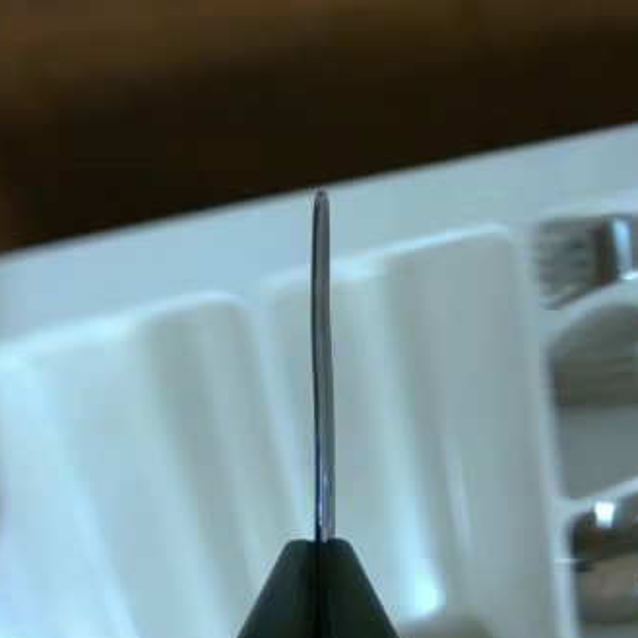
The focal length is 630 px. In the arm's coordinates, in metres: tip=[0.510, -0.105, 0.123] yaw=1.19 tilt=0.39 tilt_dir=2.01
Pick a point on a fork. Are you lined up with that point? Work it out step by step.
Fork: at (590, 258)
Going straight down, the gripper lands at: (221, 382)
Error right in the picture: about 0.143 m
Error up in the picture: about 0.043 m
Picture right, in the arm's axes = (cos(yaw), sin(yaw)) = (cos(1.19), sin(1.19)) = (0.372, 0.928)
Picture up, in the arm's axes = (-sin(yaw), cos(yaw)) = (-0.928, 0.372)
Move = error right * picture right + error up * picture up = 0.143 * (0.372, 0.928) + 0.043 * (-0.928, 0.372) = (0.013, 0.149) m
Target = tip + move = (0.510, -0.105) + (0.013, 0.149) = (0.523, 0.044) m
Distance to move = sqrt(0.013^2 + 0.149^2) = 0.150 m
Lined up (within 0.02 m)? 0.150 >= 0.02, so no
